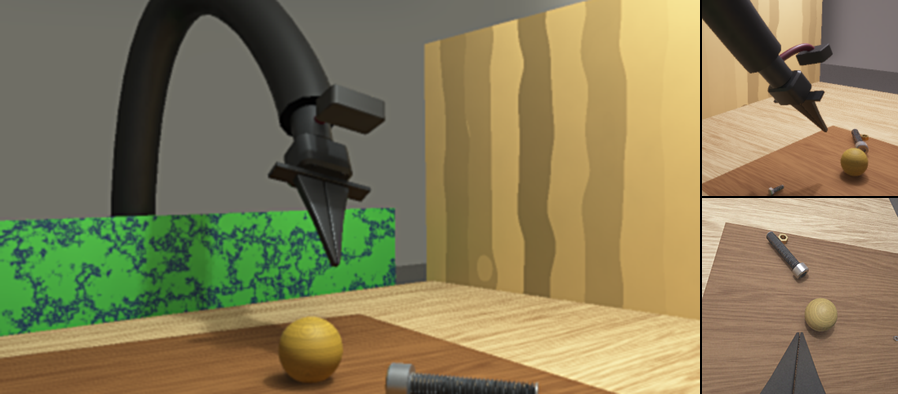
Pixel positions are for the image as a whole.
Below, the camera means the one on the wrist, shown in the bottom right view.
I need the approach-axis distance from the fingertips to the bolt.
A: 9cm
B: 5cm
C: 15cm
=> C
To get my fingers lined up with the nut near (784, 237), which way and how far do I move sideways?
A: left: 5cm
B: right: 5cm
=> A
Tell me if the bolt is further right than the fingers.
A: Yes
B: No
=> B
The ball: still ahead of the fingertips after they advance 10cm in the direction they face?
A: No
B: Yes
=> A
Horizontally speaking, is the ball right of the tool tip?
A: No
B: Yes
=> B
Measured only along the gripper's pointing direction, how far away from the fingertips is the nut near (784, 237)?
A: 11cm
B: 20cm
=> B
